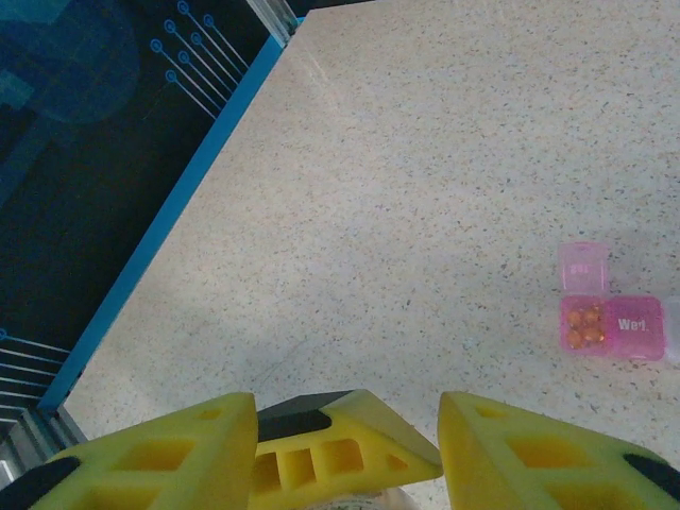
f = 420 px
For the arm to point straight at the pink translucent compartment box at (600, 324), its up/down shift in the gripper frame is 8.6cm down.
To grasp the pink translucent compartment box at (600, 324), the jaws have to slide right.
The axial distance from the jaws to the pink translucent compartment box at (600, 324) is 15.6cm.
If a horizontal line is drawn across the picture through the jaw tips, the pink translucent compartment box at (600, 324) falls above it.
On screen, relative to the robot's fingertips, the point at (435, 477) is lower.
